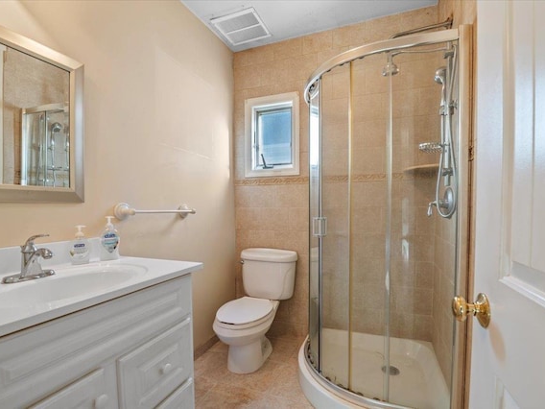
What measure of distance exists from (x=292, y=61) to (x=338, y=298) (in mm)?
1953

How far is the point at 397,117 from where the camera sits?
5.47 feet

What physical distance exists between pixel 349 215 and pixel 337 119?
0.68 meters

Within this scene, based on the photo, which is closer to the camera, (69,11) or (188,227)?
(69,11)

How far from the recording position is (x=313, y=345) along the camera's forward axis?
1806mm

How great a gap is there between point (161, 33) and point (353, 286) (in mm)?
2124

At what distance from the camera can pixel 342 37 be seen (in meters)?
2.11

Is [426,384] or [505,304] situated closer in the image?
[505,304]

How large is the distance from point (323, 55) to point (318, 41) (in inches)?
5.0

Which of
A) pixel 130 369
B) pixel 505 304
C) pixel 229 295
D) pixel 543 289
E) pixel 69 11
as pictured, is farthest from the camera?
pixel 229 295

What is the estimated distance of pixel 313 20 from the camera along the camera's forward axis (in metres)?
2.04

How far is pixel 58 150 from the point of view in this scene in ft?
3.86

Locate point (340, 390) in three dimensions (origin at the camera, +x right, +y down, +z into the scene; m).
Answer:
(0.38, 1.03, 1.45)

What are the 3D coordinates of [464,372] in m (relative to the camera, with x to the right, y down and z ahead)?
(0.90, 0.78, 1.20)

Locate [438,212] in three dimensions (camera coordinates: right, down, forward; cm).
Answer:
(96, 5, 150)

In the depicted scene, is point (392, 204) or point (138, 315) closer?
point (138, 315)

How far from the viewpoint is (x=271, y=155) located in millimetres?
2439

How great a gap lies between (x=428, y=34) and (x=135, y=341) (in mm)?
1871

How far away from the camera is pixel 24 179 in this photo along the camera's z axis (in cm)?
107

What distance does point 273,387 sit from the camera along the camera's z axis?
165 centimetres

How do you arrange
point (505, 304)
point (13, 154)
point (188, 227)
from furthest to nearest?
1. point (188, 227)
2. point (13, 154)
3. point (505, 304)

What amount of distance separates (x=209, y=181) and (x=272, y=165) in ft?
1.96

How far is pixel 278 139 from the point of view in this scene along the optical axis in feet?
7.89
